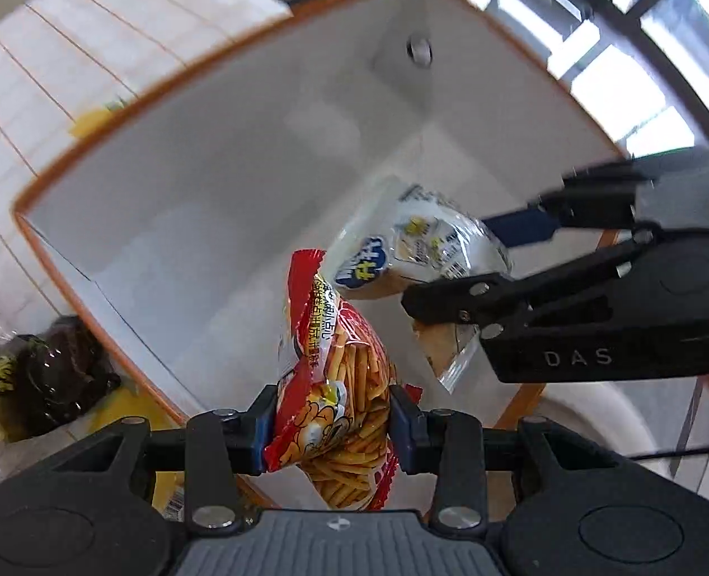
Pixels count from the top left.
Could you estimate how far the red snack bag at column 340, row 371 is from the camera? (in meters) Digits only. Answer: 0.127
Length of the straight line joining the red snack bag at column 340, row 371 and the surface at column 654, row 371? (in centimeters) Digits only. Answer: 9.1
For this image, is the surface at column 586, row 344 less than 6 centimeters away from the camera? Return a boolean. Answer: false
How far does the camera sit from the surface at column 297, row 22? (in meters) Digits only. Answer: 0.184
